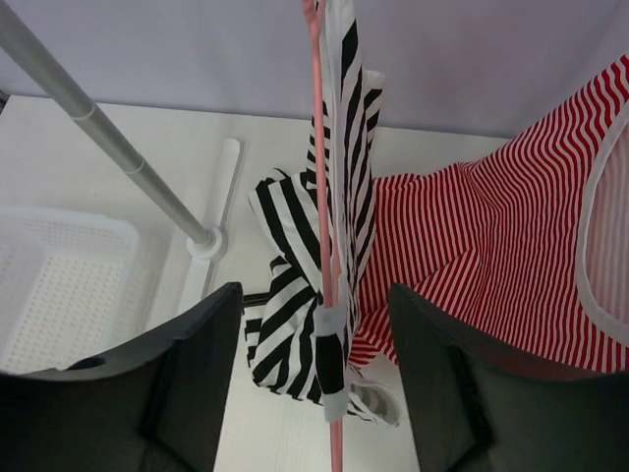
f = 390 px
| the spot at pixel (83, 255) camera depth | 61 centimetres |
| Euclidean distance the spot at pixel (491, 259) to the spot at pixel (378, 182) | 20 centimetres |
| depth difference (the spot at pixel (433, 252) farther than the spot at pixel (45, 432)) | 50 centimetres |
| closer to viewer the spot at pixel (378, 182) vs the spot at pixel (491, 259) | the spot at pixel (491, 259) |
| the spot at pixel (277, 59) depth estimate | 54 centimetres |
